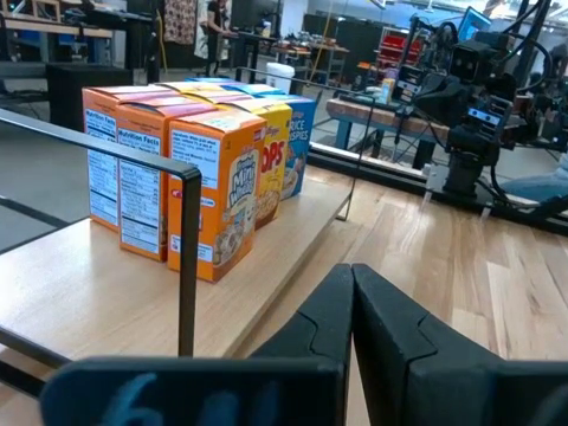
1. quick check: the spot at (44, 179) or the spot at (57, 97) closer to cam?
The spot at (44, 179)
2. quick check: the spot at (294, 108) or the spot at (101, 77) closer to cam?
The spot at (294, 108)
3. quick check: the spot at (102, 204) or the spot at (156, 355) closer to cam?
The spot at (156, 355)
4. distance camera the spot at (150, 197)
Approx. 30.0 centimetres
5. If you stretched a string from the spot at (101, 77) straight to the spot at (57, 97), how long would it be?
Approx. 37.1 centimetres
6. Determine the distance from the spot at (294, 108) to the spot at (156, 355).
Approx. 26.5 centimetres
